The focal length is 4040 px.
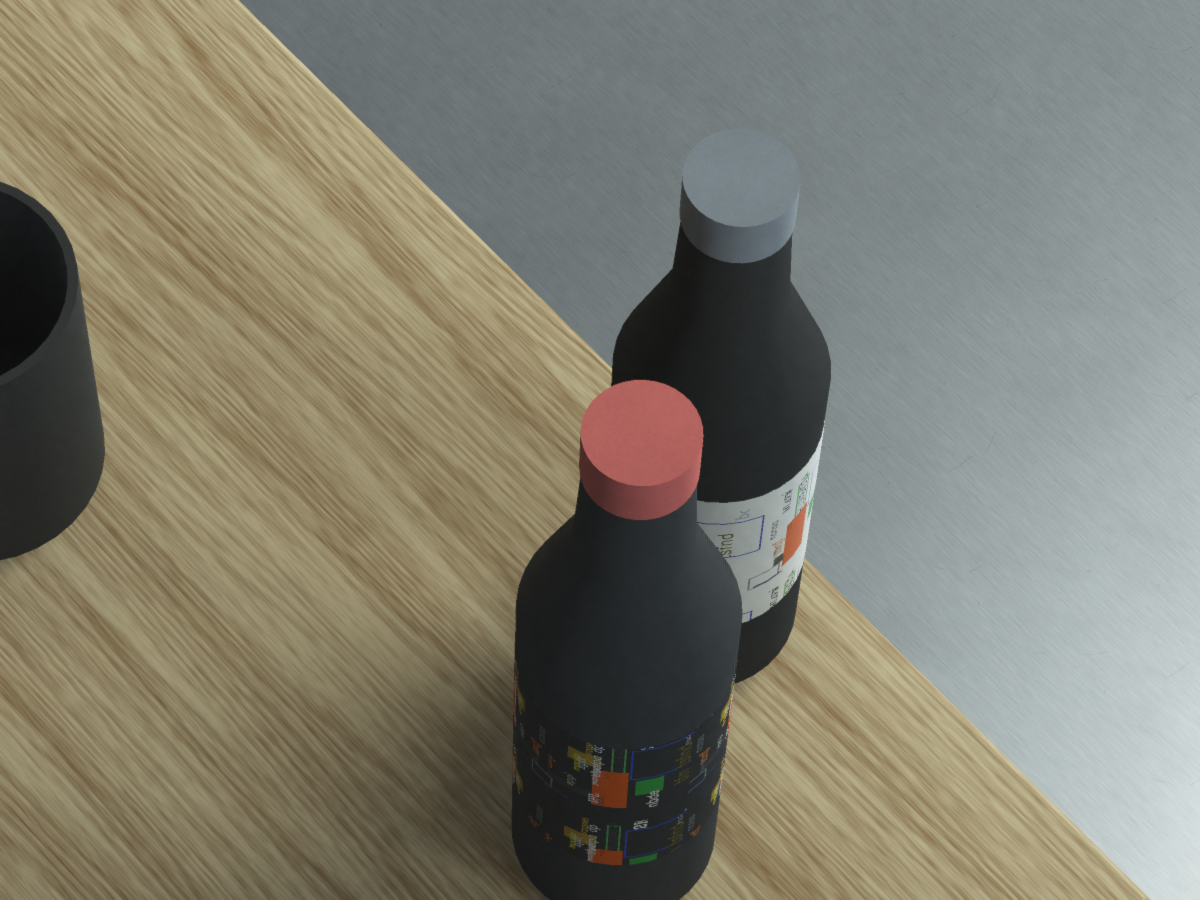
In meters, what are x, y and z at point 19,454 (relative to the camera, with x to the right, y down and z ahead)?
(-0.169, 0.001, 1.177)

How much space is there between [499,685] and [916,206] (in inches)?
39.18

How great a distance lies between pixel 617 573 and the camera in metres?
1.02

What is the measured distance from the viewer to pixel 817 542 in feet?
6.75

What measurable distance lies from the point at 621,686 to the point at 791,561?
131 mm

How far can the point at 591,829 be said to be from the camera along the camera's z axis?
111.8 centimetres

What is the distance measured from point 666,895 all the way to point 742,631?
8.0 cm

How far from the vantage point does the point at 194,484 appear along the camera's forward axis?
1239mm

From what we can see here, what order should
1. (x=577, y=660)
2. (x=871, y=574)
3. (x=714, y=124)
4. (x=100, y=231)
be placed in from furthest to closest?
(x=714, y=124)
(x=871, y=574)
(x=100, y=231)
(x=577, y=660)

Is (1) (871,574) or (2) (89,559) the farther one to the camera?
(1) (871,574)

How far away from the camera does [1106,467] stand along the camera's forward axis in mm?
2085

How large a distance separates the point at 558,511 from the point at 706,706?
18.1cm

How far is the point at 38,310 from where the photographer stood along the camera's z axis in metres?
1.23

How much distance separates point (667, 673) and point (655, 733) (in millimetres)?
26

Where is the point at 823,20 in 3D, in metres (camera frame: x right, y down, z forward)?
(0.123, -0.236, 2.221)

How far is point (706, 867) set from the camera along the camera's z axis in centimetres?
118.0

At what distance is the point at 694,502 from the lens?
1007mm

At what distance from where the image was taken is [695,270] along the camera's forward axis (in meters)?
1.04

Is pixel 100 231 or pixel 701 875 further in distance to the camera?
pixel 100 231

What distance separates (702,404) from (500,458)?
0.18 meters

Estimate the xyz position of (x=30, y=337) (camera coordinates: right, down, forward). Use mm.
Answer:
(-175, -35, 1244)

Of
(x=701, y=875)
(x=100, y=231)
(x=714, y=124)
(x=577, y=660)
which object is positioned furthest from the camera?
(x=714, y=124)

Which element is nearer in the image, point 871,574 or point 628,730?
point 628,730
